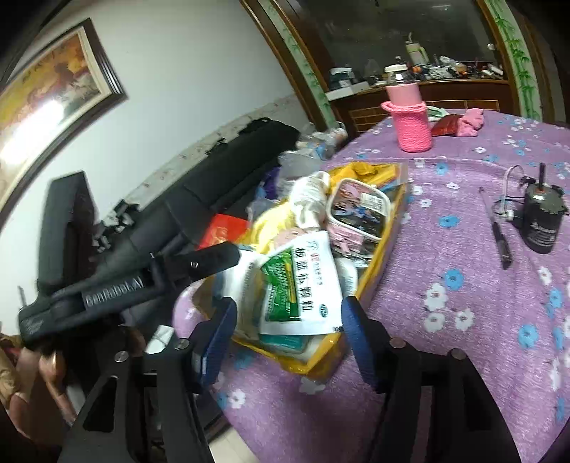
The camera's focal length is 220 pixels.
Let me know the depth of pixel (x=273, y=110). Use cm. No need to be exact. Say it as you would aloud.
One hundred forty-nine centimetres
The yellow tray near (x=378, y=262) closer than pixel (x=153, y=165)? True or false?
True
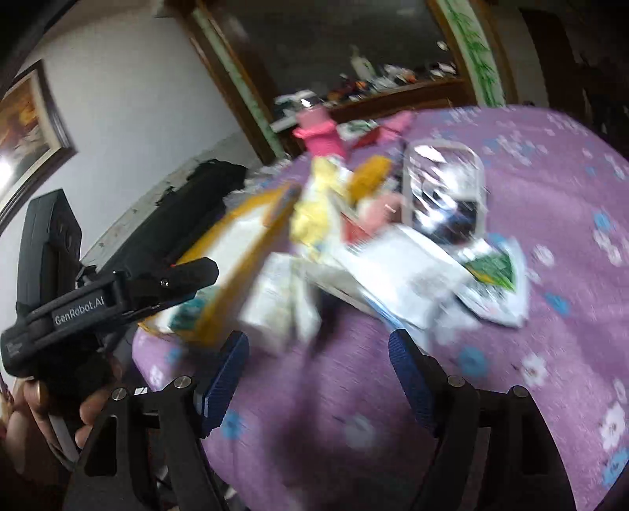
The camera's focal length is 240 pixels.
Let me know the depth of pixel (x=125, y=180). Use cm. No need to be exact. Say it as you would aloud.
One hundred four centimetres
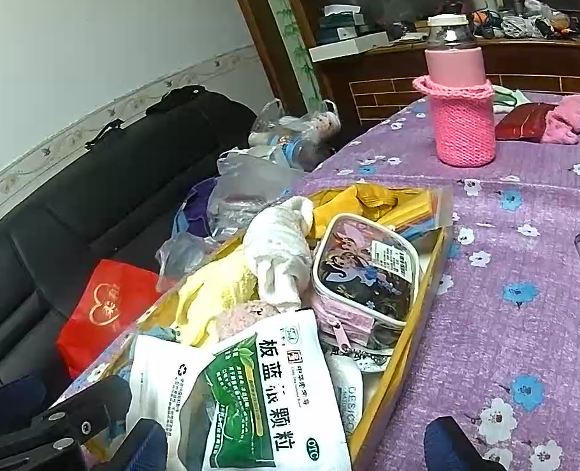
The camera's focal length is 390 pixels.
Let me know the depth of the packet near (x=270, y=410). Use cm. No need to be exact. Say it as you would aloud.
Fifteen centimetres
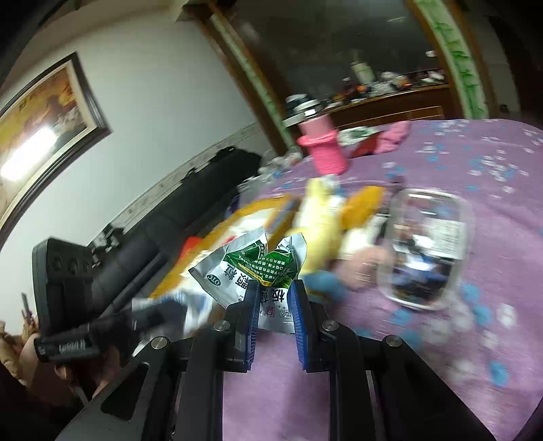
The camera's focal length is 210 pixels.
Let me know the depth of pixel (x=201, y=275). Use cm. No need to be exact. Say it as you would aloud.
Fourteen centimetres
